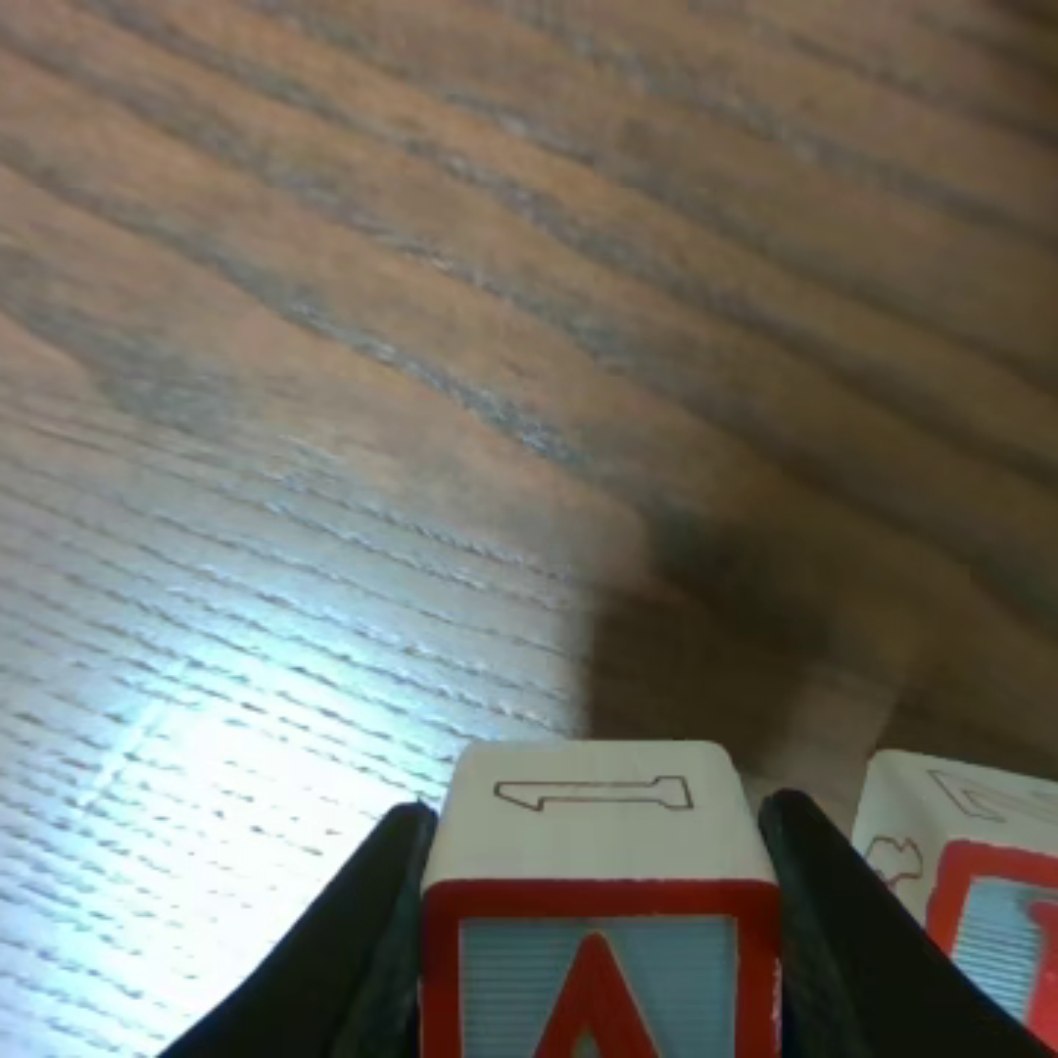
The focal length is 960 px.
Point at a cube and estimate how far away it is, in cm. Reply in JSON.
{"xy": [603, 906], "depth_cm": 7.6}
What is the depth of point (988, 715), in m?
0.129
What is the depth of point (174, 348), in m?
0.132
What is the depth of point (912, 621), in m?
0.129
